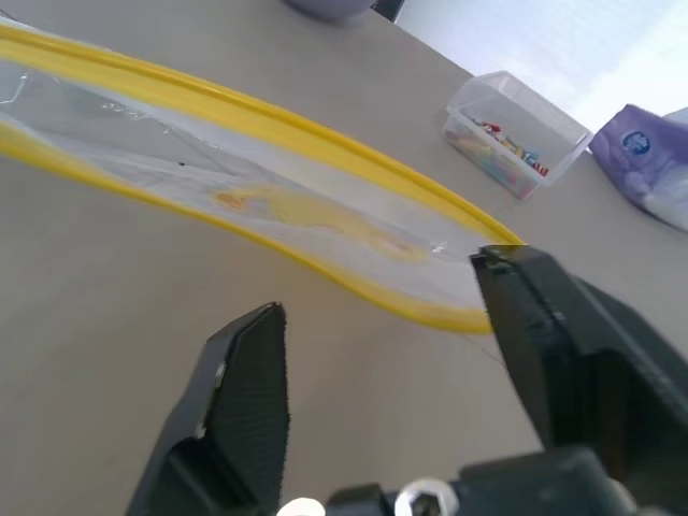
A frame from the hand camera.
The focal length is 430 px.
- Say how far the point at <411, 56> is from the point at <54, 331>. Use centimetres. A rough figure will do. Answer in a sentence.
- I get 46 cm.
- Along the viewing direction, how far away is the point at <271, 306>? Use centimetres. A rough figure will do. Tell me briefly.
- Somewhere near 11 cm.
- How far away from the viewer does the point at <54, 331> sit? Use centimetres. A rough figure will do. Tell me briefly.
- Roughly 13 cm from the viewpoint.
